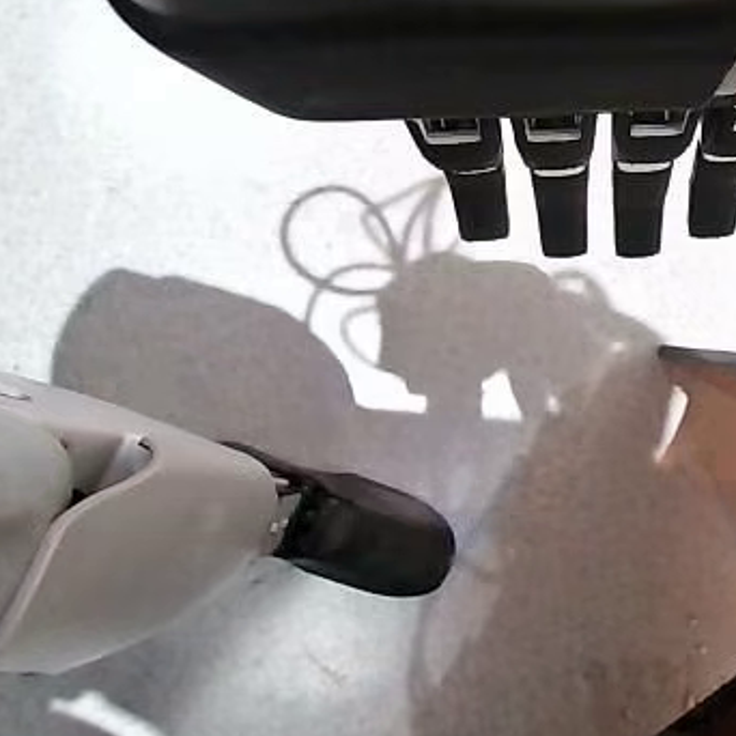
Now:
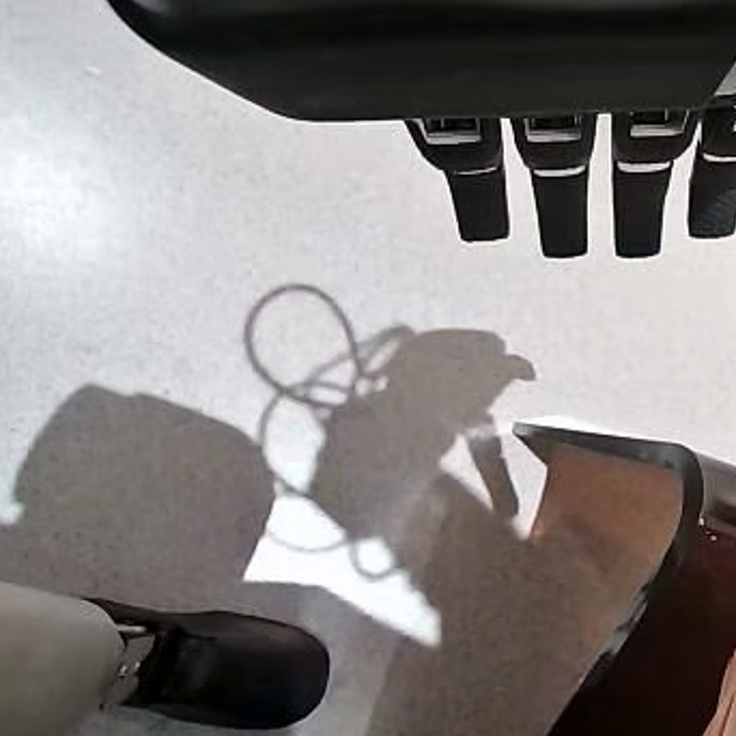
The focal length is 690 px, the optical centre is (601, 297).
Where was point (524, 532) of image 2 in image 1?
[657, 456]
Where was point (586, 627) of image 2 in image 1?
[708, 565]
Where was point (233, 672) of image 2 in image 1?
[368, 536]
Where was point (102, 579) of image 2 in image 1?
[249, 421]
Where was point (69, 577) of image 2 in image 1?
[220, 413]
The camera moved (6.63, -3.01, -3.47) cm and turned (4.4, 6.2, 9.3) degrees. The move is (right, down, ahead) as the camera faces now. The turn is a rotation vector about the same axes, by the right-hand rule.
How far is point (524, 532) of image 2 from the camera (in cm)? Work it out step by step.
In image 1: (657, 456)
Lens distortion: small
Corrected for the turn = (657, 456) rotated by (-4.4, -6.2, -9.3) degrees = (613, 506)
Shift in x = 613 - 524 = 89 px
Pixels from centre = 613 - 601 = 12 px
Depth = (focal length × move right - pixels from centre × move ahead) / shift = (690 × 6.63 - 12 × (-3.47)) / 89 = (4574.7 - (-41.64)) / 89 = 4616.34 / 89 = 51.9 cm
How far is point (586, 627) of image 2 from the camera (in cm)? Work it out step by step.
In image 1: (708, 565)
Lens distortion: small
Corrected for the turn = (708, 565) rotated by (-4.4, -6.2, -9.3) degrees = (682, 608)
Shift in x = 682 - 586 = 96 px
Pixels from centre = 682 - 601 = 81 px
Depth = (focal length × move right - pixels from centre × move ahead) / shift = (690 × 6.63 - 81 × (-3.47)) / 96 = (4574.7 - (-281.07)) / 96 = 4855.77 / 96 = 50.6 cm
